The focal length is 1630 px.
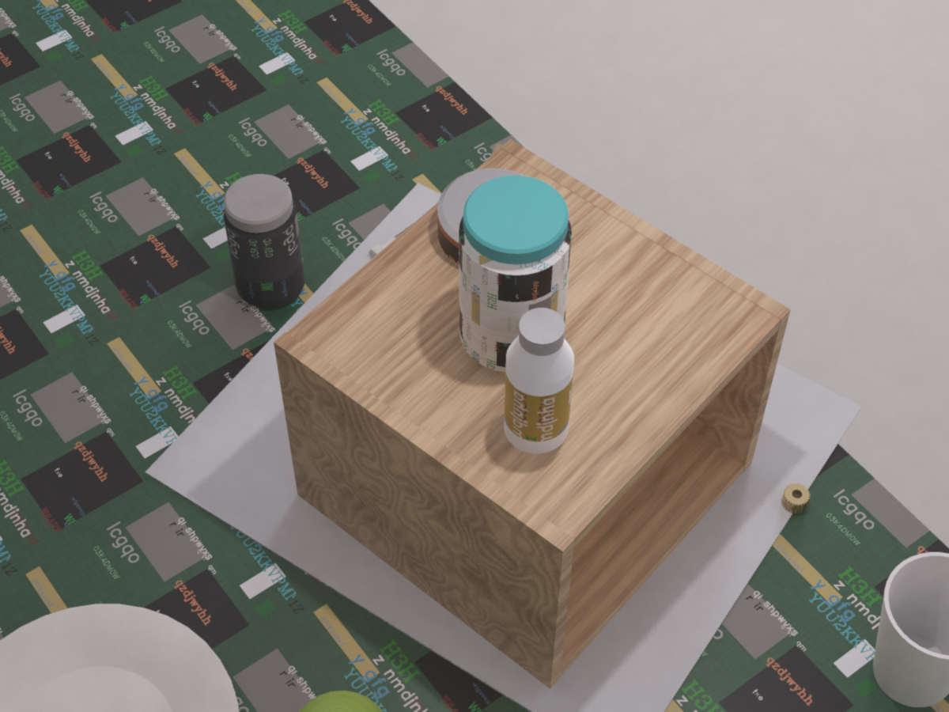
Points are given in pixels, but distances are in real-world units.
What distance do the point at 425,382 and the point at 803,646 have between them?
37.9 cm

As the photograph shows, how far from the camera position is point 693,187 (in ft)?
8.275

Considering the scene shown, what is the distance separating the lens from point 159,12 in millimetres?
1729

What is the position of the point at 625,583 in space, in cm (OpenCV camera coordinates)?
(12.1, 18.2, 130.0)

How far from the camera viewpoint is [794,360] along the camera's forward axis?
7.619 feet

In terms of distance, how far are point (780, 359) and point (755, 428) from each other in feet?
3.341

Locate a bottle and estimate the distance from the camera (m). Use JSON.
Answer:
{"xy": [538, 383], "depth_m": 1.072}

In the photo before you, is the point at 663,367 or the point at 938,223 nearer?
the point at 663,367

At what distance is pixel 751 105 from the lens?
8.632 feet

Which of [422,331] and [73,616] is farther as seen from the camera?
[73,616]

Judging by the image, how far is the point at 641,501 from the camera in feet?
4.417

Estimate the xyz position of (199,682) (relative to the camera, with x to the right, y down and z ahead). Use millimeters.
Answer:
(-211, 251, 1251)

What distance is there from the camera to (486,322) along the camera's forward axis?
113.3cm

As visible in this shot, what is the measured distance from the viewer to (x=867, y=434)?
2.245 meters

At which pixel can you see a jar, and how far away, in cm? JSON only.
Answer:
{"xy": [510, 262], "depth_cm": 107.9}

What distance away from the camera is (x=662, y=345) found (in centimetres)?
119.5

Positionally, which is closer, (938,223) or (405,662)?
(405,662)

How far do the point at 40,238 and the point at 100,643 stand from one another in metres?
0.444

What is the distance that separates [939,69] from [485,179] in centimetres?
166.0
